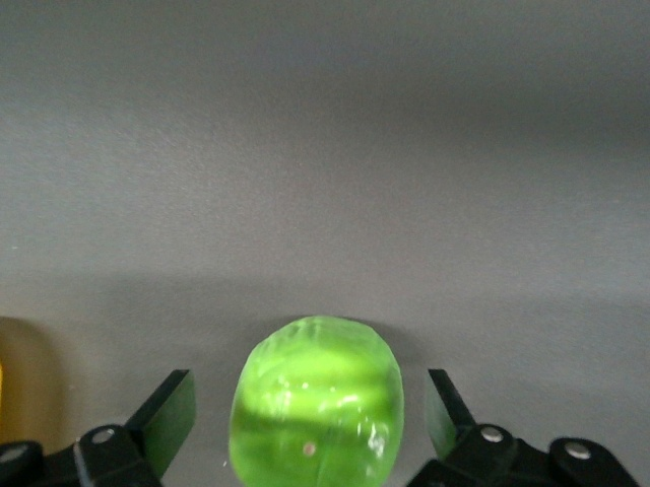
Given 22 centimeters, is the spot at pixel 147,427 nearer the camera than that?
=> yes
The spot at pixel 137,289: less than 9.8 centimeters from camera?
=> no
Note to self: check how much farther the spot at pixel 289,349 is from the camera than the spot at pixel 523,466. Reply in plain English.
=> By about 4.7 centimeters.
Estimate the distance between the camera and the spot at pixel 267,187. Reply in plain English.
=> About 20.0 centimeters.
